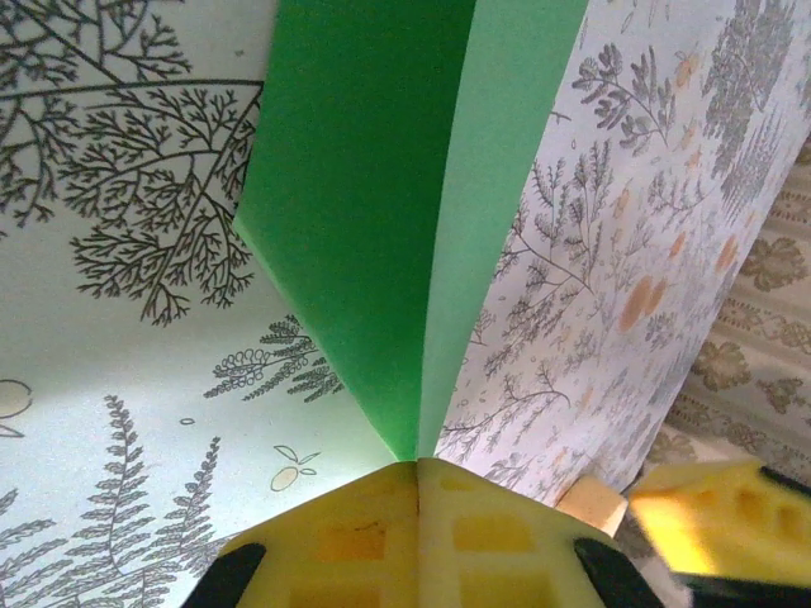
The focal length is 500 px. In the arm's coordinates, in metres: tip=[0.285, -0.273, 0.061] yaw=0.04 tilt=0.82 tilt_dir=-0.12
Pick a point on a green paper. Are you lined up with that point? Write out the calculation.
Green paper: pixel (347, 186)
Going straight down, the gripper lands at: (281, 378)
Offset right in the image ≈ 0.014 m
Offset up in the image ≈ 0.047 m
Image right, in the arm's axes = (cos(yaw), sin(yaw)) = (cos(0.04), sin(0.04)) = (0.999, 0.040)
Image up, in the arm's axes = (-sin(yaw), cos(yaw)) = (-0.040, 0.999)
Move = offset right * image right + offset up * image up = 0.014 * (0.999, 0.040) + 0.047 * (-0.040, 0.999) = (0.012, 0.048) m
Goal = tip + move = (0.285, -0.273) + (0.012, 0.048) = (0.297, -0.225) m
Distance to move = sqrt(0.012^2 + 0.048^2) = 0.049 m
Lined up (within 0.02 m)? 0.049 >= 0.02, so no
